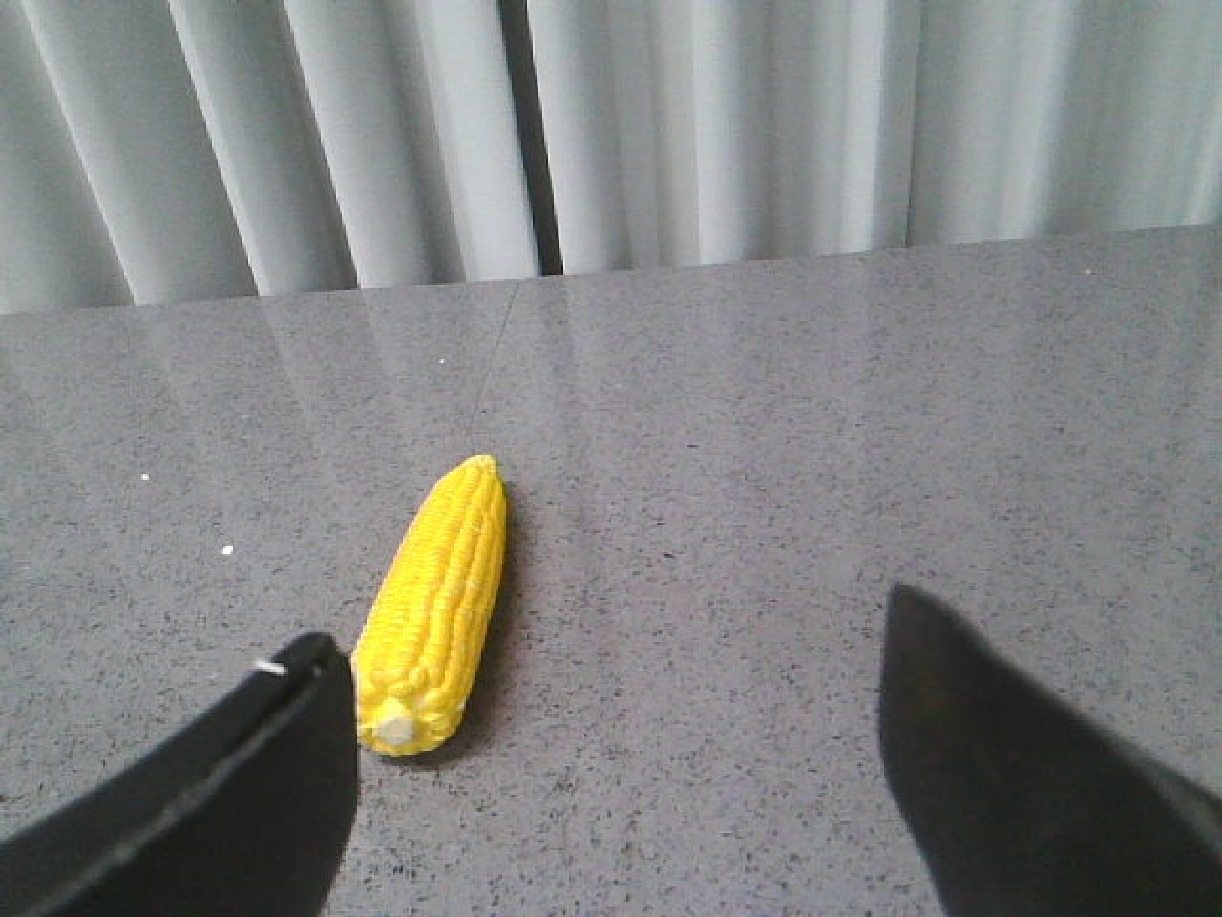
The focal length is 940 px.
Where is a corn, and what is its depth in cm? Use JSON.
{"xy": [417, 650], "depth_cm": 35.1}
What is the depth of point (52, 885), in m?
0.066
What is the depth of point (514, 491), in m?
0.514
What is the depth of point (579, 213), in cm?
74.8
